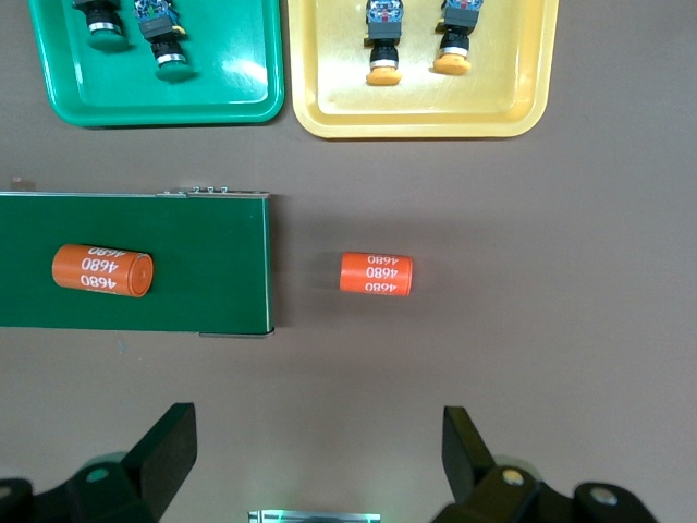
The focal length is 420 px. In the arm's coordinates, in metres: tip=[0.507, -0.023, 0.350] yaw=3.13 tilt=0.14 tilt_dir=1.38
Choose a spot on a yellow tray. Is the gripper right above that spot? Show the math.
Yellow tray: pixel (499, 98)
Spot straight below the gripper: (346, 239)
Error right in the picture ~ 0.169 m
Error up in the picture ~ 0.158 m
Picture right, in the arm's axes = (cos(yaw), sin(yaw)) = (cos(3.13), sin(3.13)) = (-1.000, 0.012)
Picture up, in the arm's axes = (-sin(yaw), cos(yaw)) = (-0.012, -1.000)
Move = error right * picture right + error up * picture up = 0.169 * (-1.000, 0.012) + 0.158 * (-0.012, -1.000) = (-0.171, -0.156) m
Goal = tip + move = (0.507, -0.023) + (-0.171, -0.156) = (0.336, -0.179) m
Distance to move = sqrt((-0.171)**2 + (-0.156)**2) = 0.231 m
Lined up (within 0.02 m)? 0.231 >= 0.02, so no
